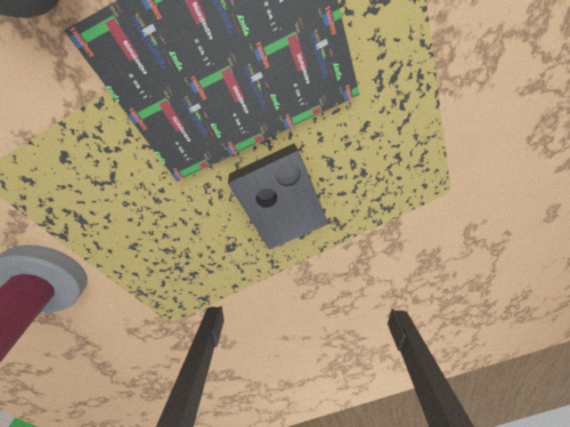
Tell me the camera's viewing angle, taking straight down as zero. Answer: 32 deg
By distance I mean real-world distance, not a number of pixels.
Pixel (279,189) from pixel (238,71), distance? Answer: 0.109 meters
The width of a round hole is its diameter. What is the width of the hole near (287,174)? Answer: 0.025 meters
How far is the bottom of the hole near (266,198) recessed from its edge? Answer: 0.018 meters
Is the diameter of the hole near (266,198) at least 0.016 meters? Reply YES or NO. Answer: YES
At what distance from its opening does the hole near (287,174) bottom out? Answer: 0.005 meters
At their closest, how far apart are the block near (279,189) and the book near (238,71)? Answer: 0.018 meters
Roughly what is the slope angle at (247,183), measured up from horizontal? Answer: 0 deg
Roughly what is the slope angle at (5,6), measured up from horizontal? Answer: 65 deg
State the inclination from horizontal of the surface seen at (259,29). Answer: 0 deg
